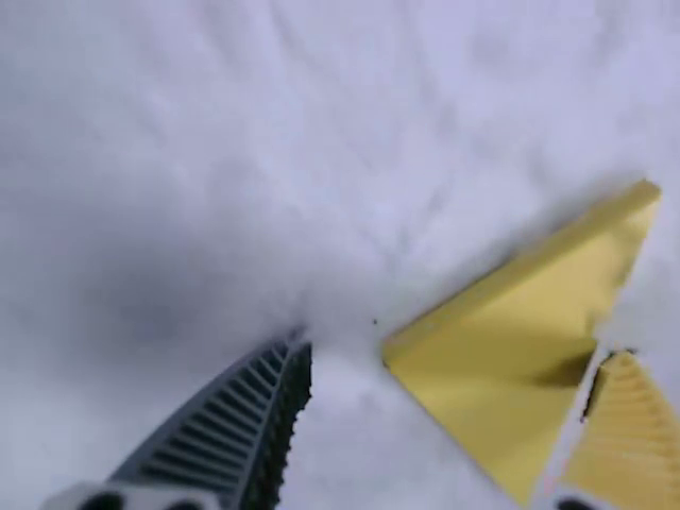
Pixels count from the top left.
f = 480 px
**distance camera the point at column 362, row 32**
approx. 9.0 cm

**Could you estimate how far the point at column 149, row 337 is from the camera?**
approx. 12.5 cm

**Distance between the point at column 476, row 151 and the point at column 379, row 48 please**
approx. 3.0 cm

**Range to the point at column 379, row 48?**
approx. 9.1 cm

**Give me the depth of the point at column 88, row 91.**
approx. 9.4 cm

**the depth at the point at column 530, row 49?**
approx. 9.2 cm

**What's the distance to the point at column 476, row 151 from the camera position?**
approx. 10.2 cm

